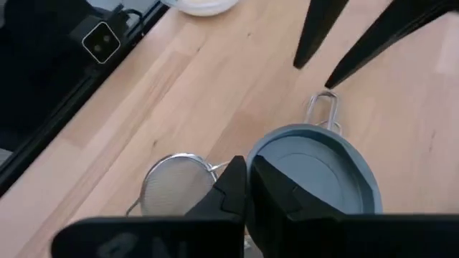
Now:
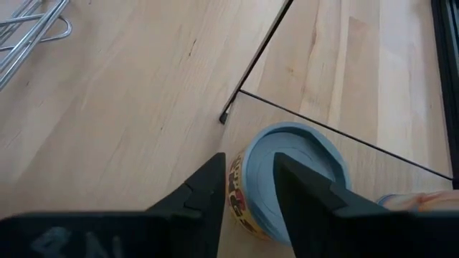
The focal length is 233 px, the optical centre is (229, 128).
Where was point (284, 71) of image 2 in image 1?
out of view
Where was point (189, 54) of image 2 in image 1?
[431, 147]
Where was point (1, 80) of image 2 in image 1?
hidden
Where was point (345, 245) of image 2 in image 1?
on the gripper
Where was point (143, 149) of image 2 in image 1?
hidden
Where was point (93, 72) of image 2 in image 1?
hidden
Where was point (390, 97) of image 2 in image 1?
out of view
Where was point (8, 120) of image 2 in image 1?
hidden
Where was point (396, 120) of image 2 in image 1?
out of view
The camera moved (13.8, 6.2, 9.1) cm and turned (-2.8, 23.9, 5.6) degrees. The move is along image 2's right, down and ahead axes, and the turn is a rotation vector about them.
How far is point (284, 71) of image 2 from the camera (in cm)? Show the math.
Match in image 1: out of view, so can't triangulate
Depth by eye ≈ 24.9 cm
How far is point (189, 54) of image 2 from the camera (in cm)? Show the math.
Match in image 1: (431, 147)
Lens distortion: small
With the camera's turn undone = (431, 147) rotated by (2.8, -23.9, -5.6) degrees = (300, 121)
Disparity in x = 300 - 189 = 111 px
Pixels from centre = 300 - 229 = 71 px
Depth = (focal length * move right - pixels from centre * move ahead) / disparity = (233 * 13.8 - 71 * 9.1) / 111 = (3215.4 - 646.1) / 111 = 2569.3 / 111 = 23.1 cm
